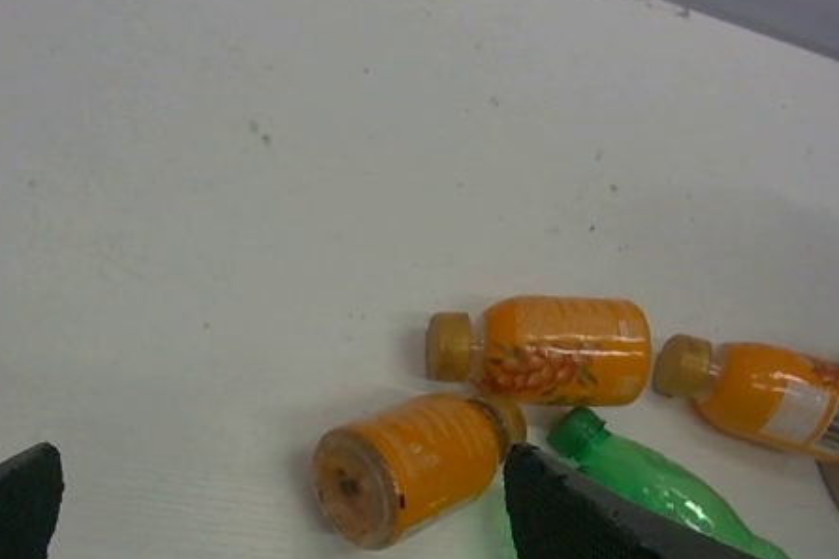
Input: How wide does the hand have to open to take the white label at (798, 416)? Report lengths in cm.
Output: 3 cm
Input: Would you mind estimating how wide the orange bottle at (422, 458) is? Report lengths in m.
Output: 0.05 m
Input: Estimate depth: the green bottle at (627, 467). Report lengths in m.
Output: 0.42 m
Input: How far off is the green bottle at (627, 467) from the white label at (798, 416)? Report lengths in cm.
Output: 12 cm
